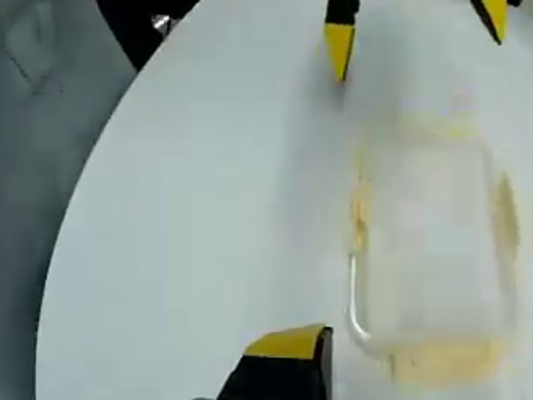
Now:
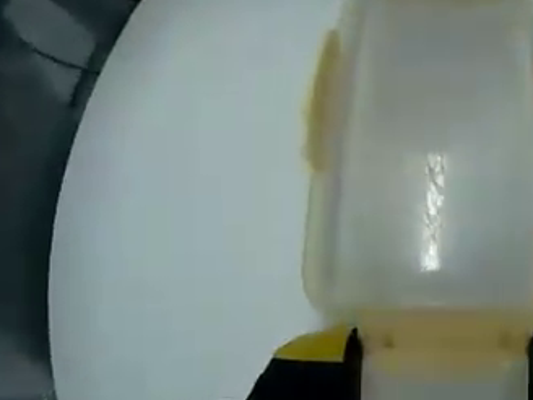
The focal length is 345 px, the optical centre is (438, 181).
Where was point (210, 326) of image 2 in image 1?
hidden
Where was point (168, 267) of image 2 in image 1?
[207, 318]
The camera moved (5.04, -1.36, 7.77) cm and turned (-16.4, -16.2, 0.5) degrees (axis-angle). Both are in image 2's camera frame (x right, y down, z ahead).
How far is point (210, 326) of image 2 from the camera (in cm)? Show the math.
Match in image 1: hidden, so can't triangulate
Depth by eye ≈ 12.1 cm
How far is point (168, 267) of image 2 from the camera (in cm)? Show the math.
Match in image 1: (207, 318)
Lens distortion: too large to triangulate
Depth by eye ≈ 12.9 cm
